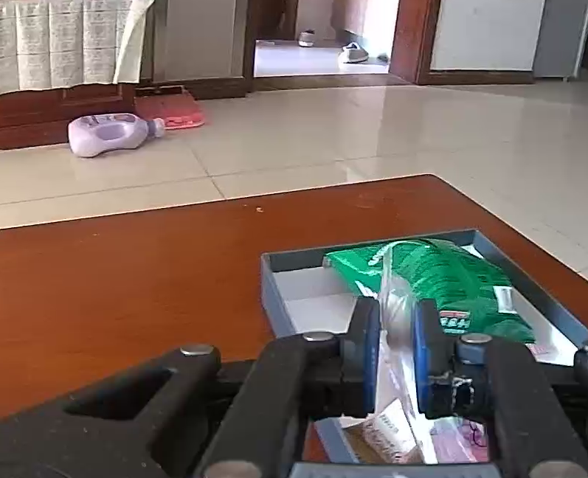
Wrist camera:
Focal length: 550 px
does pixel (56, 350) exceed 0.5 meters in distance from the camera
(yes/no)
No.
Can you tell if pixel (513, 130) is more than 4 meters away from the camera? (yes/no)
No.
From where this photo was taken, how far away is pixel (509, 316)? Answer in metres.
The camera is 0.30 meters from pixel (509, 316).
Range to pixel (307, 271)? Answer in metres.
Its depth is about 0.38 meters.
pixel (519, 117) or pixel (277, 53) nearer to camera
Pixel (519, 117), by the look of it.
Judging from the image, how far is pixel (509, 316) from pixel (513, 130)? Answer in metres.
My estimate is 2.15 meters.
Depth estimate for pixel (330, 79), please. Answer in metres.
Pixel (330, 79) sits about 2.69 meters away.
